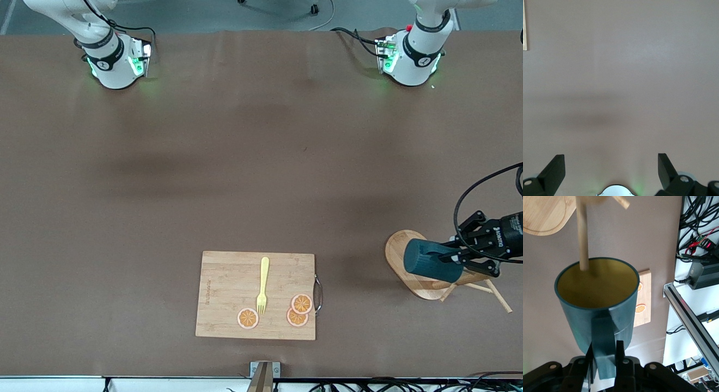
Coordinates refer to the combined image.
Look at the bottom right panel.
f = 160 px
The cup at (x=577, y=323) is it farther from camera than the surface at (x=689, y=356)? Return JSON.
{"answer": false}
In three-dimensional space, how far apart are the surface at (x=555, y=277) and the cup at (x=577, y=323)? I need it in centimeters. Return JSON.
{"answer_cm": 37.1}
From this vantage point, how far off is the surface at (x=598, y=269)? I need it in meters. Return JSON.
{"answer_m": 0.184}
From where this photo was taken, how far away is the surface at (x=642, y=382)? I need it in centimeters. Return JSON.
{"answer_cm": 10.7}
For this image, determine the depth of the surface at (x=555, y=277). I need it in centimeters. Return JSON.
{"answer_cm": 46.7}
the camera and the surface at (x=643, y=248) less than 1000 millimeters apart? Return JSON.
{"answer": true}
